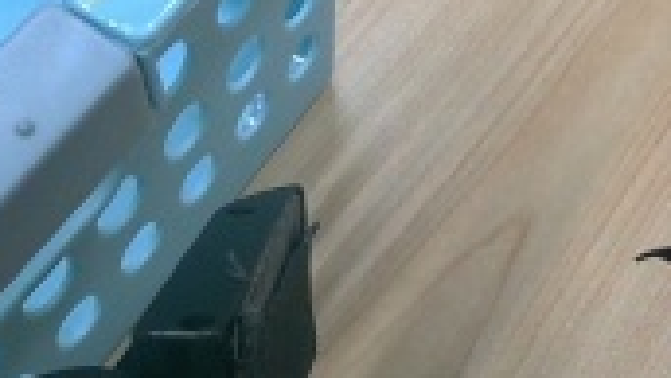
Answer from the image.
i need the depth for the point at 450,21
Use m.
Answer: 0.189 m
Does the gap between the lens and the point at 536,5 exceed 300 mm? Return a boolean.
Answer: false
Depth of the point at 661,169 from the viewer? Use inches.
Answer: 6.7 in
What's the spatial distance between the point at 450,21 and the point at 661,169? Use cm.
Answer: 5.6 cm
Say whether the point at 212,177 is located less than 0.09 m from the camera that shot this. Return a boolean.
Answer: false
